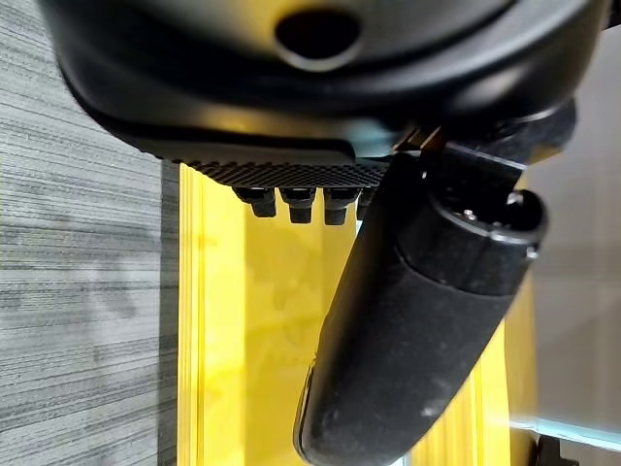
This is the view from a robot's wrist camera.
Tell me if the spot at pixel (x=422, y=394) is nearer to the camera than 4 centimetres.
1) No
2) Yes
1
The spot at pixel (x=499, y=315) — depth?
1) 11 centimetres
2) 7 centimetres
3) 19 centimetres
2
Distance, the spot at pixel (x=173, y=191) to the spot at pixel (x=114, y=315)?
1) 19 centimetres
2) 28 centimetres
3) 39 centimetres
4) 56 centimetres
2
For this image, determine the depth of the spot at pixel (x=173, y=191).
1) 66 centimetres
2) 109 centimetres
1
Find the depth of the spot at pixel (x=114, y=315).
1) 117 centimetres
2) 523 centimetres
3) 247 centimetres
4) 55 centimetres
4
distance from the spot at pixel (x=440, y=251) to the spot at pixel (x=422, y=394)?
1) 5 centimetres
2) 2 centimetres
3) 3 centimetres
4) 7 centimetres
1
